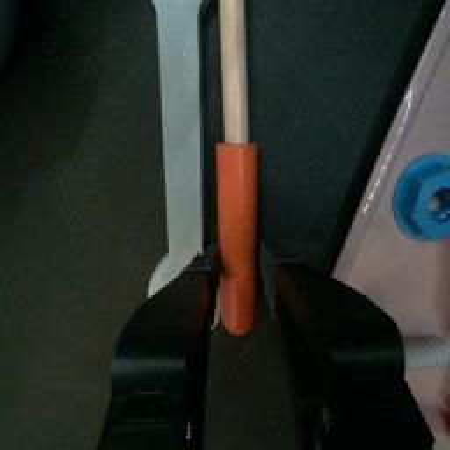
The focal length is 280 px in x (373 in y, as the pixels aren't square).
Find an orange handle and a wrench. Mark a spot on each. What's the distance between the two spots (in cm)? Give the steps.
Orange handle: pixel (236, 162), depth ≈ 13.3 cm
Wrench: pixel (178, 21), depth ≈ 12.5 cm
Difference across the image ≈ 5.4 cm
Depth difference = 13.3 − 12.5 = 0.8 cm
Straight-line distance = √(difference across the image² + depth difference²) = √(5.4² + 0.8²) = 5.5 cm
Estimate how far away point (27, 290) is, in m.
0.180
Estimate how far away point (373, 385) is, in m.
0.071
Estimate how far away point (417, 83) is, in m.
0.132
